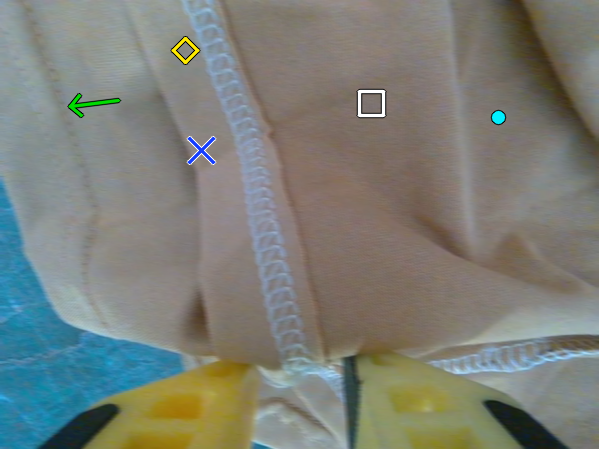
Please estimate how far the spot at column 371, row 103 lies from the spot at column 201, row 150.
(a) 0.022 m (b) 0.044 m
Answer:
(b)
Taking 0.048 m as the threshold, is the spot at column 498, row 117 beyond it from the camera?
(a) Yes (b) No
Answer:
(a)
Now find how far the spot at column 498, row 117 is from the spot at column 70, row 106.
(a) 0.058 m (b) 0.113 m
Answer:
(b)
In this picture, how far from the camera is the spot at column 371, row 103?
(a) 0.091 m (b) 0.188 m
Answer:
(a)
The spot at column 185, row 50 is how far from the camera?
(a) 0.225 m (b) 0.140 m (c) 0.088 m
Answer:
(c)
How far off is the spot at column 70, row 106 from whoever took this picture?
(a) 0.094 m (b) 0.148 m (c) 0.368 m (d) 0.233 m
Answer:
(a)
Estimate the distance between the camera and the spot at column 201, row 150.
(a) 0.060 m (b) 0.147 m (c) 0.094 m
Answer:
(c)
